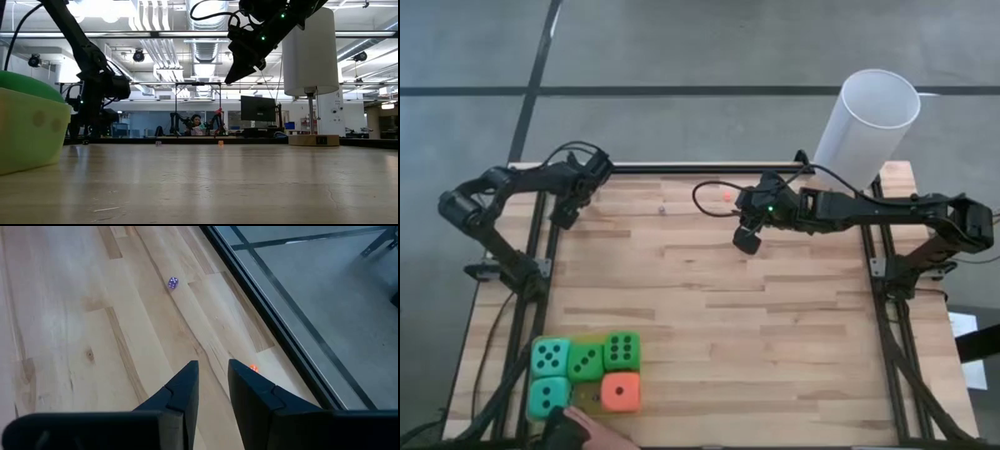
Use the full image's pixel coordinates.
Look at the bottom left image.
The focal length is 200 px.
How would the gripper need to translate, in its own coordinates, for its tips to touch the tiny purple die at 173,282 (millimeters)? Number only. Positive means right and down and forward. Answer: -52, -23, +252
